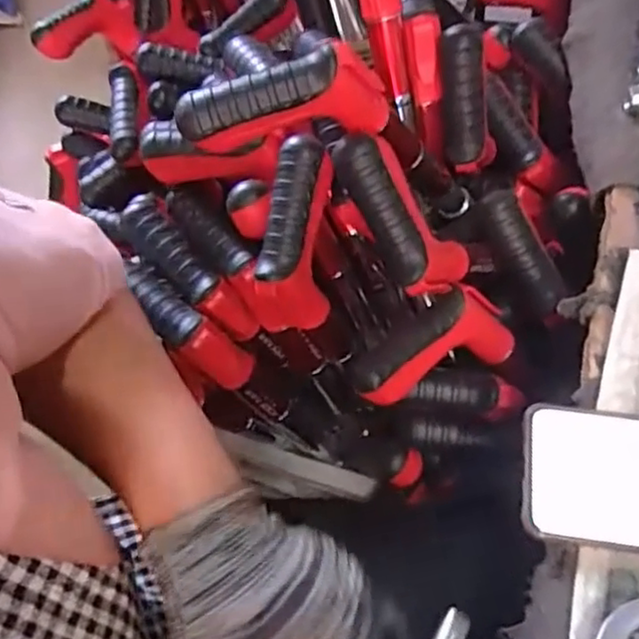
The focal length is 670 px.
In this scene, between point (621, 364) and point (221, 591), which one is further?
point (621, 364)

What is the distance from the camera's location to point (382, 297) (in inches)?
22.82

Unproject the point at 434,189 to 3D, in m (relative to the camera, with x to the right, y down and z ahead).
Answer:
(0.100, -0.113, 0.577)

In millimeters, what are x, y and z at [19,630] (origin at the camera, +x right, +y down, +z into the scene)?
(-98, 102, 218)

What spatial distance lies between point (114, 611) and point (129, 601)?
11 millimetres

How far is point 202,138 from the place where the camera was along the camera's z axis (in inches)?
16.07

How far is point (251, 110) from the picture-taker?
407 millimetres

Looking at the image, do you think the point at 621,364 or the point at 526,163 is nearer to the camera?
the point at 621,364

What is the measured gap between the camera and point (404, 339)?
0.486 metres

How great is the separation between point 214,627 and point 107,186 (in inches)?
20.16

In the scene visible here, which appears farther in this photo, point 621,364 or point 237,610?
point 621,364

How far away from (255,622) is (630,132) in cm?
43.8

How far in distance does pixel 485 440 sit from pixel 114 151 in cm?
42.7

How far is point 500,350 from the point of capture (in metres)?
0.508

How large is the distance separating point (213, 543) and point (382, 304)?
0.333 m

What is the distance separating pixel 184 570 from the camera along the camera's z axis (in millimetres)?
279

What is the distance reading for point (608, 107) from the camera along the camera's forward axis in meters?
0.518

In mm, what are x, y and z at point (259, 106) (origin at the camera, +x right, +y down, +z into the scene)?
(-37, -130, 406)

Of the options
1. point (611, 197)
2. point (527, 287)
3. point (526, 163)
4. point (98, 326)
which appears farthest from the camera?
point (526, 163)

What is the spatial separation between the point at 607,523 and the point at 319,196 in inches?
10.63

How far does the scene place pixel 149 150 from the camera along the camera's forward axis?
20.32 inches

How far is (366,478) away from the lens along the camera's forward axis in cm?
63.2

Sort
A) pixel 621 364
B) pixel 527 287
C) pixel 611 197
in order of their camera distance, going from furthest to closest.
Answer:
pixel 527 287 → pixel 611 197 → pixel 621 364
